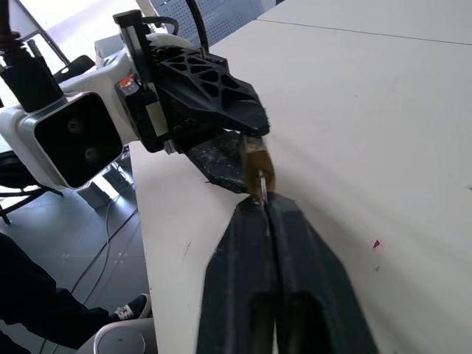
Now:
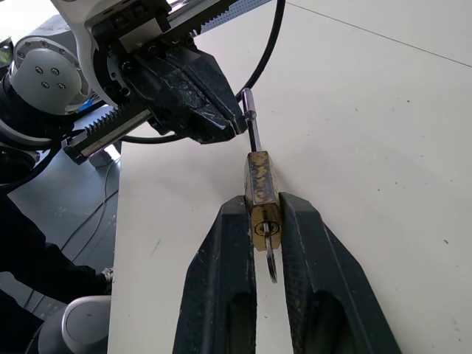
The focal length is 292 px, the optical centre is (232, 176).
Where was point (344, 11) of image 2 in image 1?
[321, 17]
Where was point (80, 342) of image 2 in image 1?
out of view
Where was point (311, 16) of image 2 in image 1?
[291, 26]
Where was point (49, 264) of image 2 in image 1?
[61, 310]
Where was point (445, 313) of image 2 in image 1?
out of view
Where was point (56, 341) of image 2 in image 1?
out of view
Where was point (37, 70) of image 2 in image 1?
moved
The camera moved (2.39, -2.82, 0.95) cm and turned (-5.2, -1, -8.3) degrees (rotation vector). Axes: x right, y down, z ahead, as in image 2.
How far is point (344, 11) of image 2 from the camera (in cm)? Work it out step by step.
In image 1: (321, 17)
Lens distortion: small
Without the rotation = (321, 17) rotated by (5.2, 1, 8.3) degrees = (357, -4)
Parallax in y = -4 − 11 = -15 px
Pixels from centre = -4 − 176 = -180 px
Depth = (focal length × move down − pixels from centre × move ahead) ÷ parallax = (292 × (-2.82) − (-180) × 0.95) ÷ (-15) = (-823.44 − (-171)) ÷ (-15) = -652.44 ÷ (-15) = 43.5 cm
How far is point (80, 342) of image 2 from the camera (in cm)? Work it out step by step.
In image 1: out of view, so can't triangulate
Estimated depth ≈ 34.2 cm
